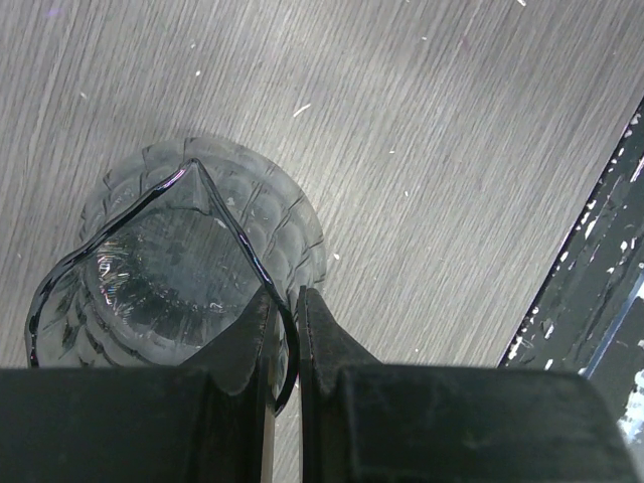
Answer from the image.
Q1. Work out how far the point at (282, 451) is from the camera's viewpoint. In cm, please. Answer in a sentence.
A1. The distance from the camera to the point at (282, 451) is 25.1 centimeters.

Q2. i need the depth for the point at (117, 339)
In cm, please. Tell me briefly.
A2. The point at (117, 339) is at a depth of 17.6 centimeters.

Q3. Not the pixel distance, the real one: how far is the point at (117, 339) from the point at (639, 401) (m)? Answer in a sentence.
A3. The vector from the point at (117, 339) to the point at (639, 401) has a length of 0.339 meters.

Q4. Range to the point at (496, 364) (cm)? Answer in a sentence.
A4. The distance between the lens and the point at (496, 364) is 27.6 centimeters.

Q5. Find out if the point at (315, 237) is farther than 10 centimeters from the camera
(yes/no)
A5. yes

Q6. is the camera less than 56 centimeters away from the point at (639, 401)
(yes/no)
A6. yes

